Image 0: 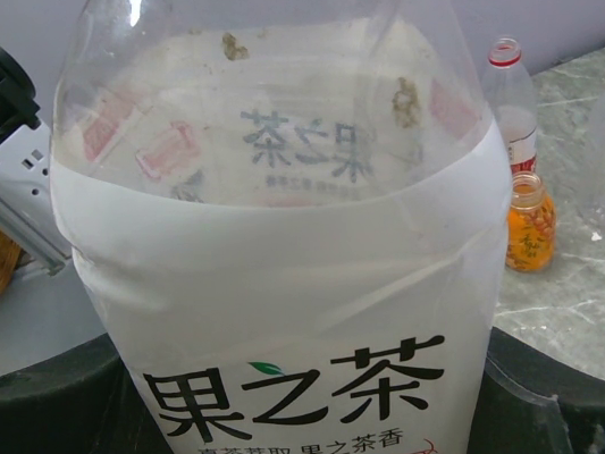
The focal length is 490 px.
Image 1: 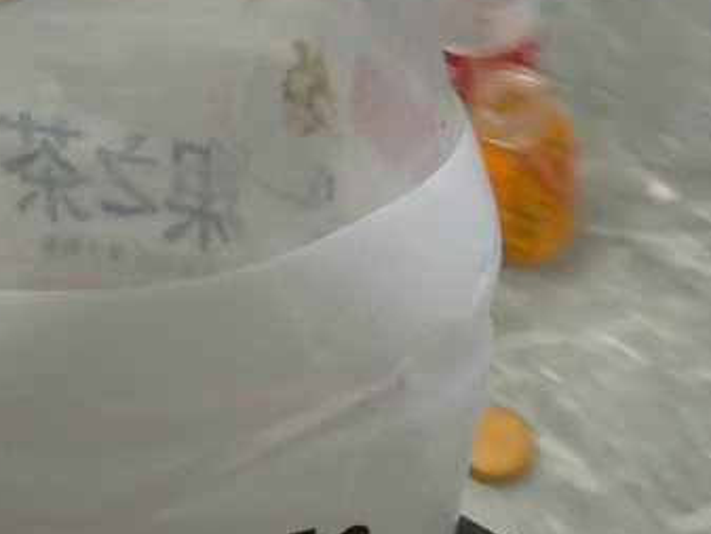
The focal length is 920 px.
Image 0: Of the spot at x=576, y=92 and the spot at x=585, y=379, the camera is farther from the spot at x=576, y=92.
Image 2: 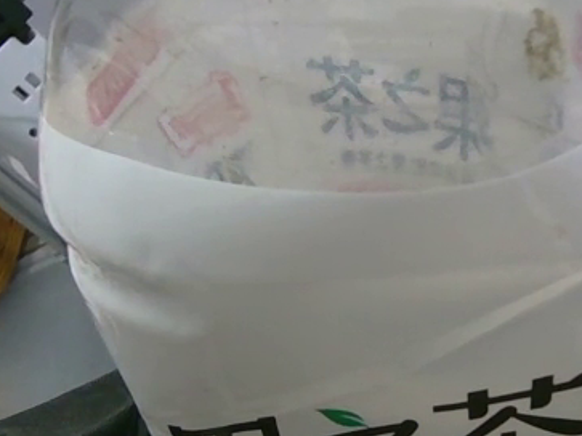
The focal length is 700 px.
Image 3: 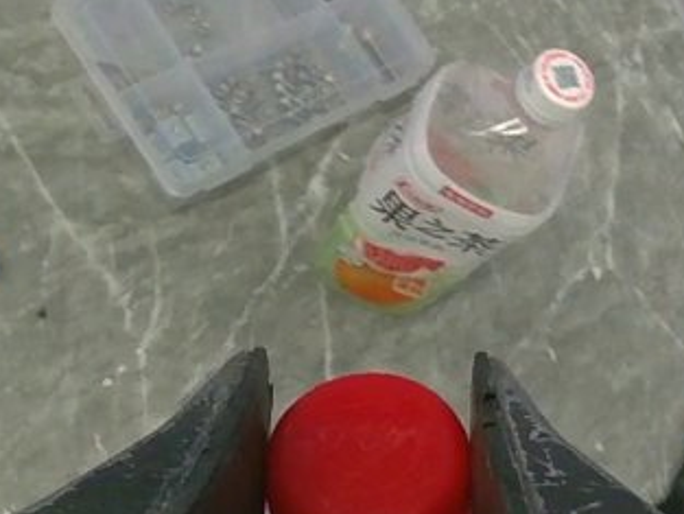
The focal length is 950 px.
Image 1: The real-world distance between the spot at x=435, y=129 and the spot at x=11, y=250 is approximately 0.036 m.
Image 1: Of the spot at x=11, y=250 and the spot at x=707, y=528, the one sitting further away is the spot at x=707, y=528.
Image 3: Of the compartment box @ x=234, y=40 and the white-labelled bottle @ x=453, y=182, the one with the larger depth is the compartment box.
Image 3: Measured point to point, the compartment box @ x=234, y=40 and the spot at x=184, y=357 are 0.187 m apart.
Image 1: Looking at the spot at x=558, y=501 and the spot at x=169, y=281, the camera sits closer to the spot at x=169, y=281.
